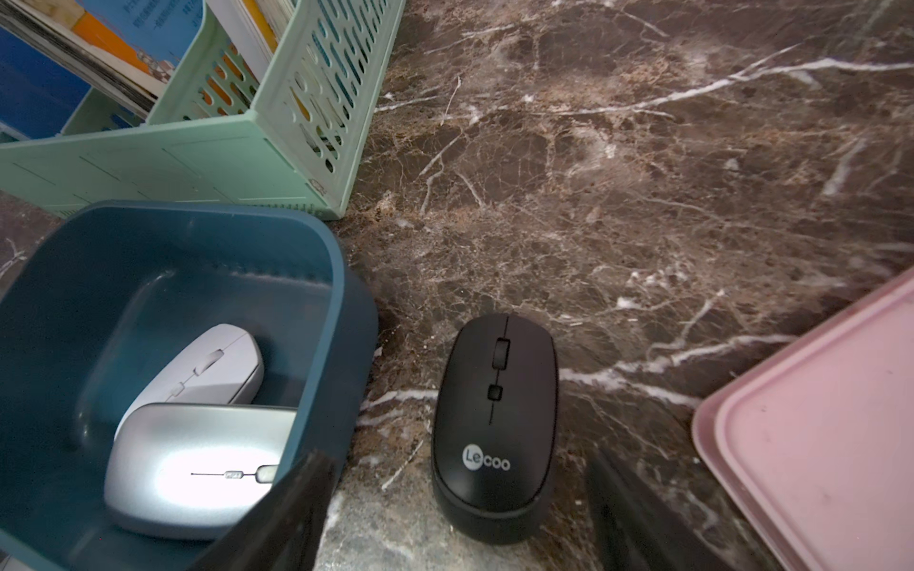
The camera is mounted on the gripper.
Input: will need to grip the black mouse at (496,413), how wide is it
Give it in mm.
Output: 55 millimeters, roughly.
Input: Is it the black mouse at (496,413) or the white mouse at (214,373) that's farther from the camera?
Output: I'd go with the white mouse.
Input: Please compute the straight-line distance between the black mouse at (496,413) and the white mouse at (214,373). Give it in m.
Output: Roughly 0.168 meters.
